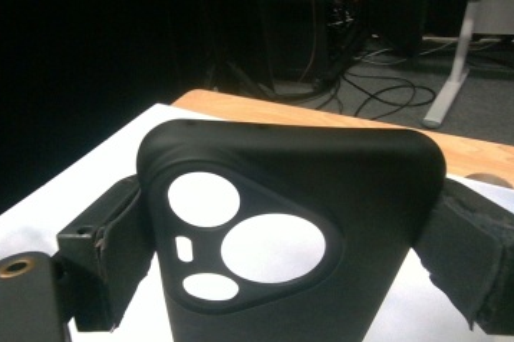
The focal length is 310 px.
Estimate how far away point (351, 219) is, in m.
0.081
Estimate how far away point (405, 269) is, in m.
0.276
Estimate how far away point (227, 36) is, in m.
1.464
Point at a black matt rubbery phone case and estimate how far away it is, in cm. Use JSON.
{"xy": [349, 178], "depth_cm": 7.5}
